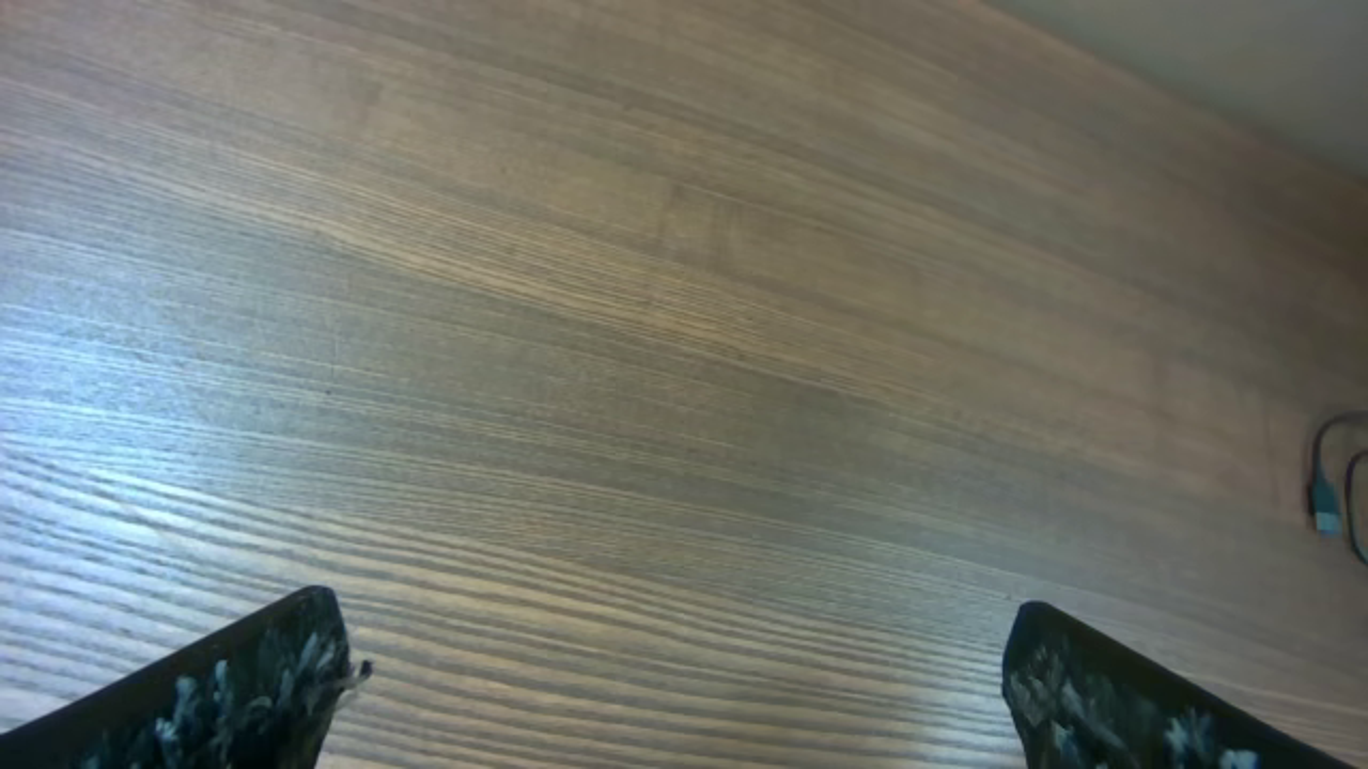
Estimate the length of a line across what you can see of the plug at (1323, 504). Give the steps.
Actual size ≈ 5.0 cm
Edge pixels: (1317, 466), (1328, 534)
Size in pixels = √((1328 - 1317)² + (534 - 466)²) = 69 px
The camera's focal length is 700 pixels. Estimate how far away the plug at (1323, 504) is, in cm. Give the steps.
Distance = focal length × actual size / size in pixels = 700 × 5.0 / 69 = 50.7 cm
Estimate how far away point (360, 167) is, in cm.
34.2
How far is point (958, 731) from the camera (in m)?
0.35
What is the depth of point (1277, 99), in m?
0.63
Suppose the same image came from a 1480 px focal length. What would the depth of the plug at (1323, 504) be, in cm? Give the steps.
Distance = focal length × actual size / size in pixels = 1480 × 5.0 / 69 = 107.2 cm
